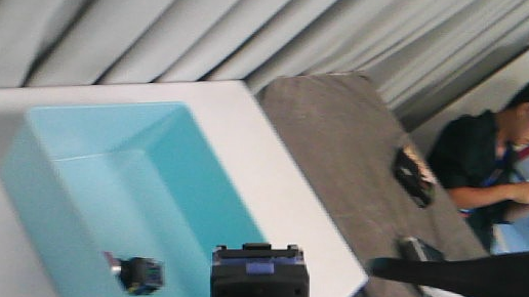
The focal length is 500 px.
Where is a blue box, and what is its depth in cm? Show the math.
Location: (125, 180)
Edge pixels: (45, 265), (222, 170)
Apparent size = √((222 − 45)² + (265 − 170)²) = 201 px
Physical size ≈ 25.0 cm
Depth = focal length × physical size / apparent size = 500 × 25.0 / 201 = 62.2 cm
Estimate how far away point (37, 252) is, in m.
0.53
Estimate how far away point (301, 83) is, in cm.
129.5
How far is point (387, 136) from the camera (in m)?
1.54
